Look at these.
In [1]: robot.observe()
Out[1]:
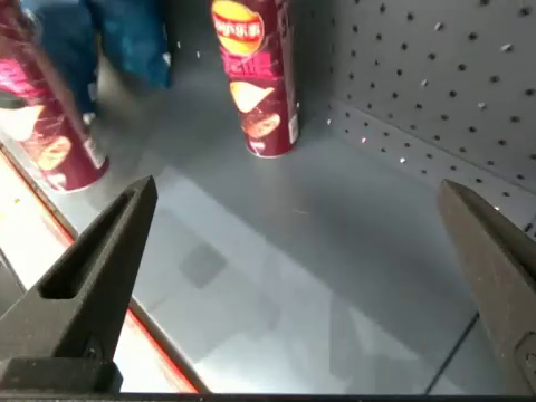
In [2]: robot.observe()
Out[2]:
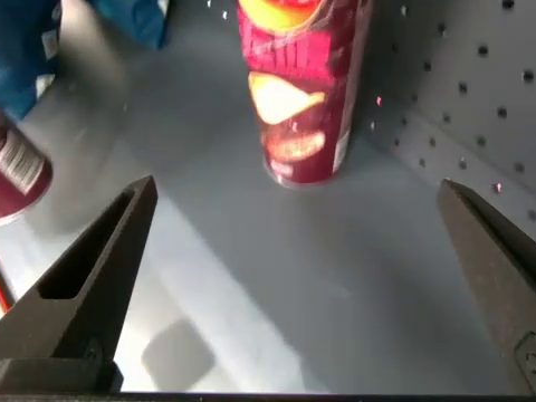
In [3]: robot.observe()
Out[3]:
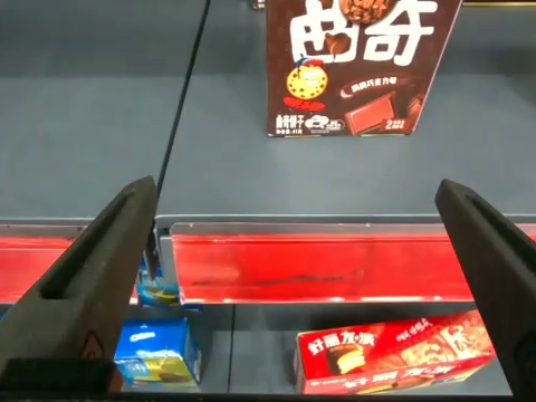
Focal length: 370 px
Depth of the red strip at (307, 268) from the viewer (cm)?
19.1 cm
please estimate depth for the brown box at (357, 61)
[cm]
18.8 cm
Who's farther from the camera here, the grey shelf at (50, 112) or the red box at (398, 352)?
The red box
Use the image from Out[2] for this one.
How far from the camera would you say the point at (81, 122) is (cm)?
34.1 cm
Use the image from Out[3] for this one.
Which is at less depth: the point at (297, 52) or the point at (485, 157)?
The point at (297, 52)
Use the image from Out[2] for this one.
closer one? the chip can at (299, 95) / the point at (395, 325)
The chip can at (299, 95)
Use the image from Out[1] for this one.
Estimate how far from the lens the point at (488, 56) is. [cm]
24.9 cm
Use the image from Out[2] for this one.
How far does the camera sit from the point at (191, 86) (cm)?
34.6 cm
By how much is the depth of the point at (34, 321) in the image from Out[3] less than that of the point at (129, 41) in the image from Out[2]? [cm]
31.6 cm
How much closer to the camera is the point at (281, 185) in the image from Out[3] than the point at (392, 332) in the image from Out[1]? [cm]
11.3 cm
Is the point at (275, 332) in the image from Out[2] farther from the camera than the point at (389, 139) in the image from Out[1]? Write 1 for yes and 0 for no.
0
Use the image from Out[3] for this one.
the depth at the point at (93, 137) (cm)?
23.3 cm
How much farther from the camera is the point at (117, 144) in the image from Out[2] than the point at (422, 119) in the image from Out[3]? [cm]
9.0 cm
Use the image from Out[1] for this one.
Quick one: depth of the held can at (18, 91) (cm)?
28.0 cm
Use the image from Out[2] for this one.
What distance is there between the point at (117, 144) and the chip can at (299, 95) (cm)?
19.6 cm
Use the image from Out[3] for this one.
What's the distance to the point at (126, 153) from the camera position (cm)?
22.3 cm
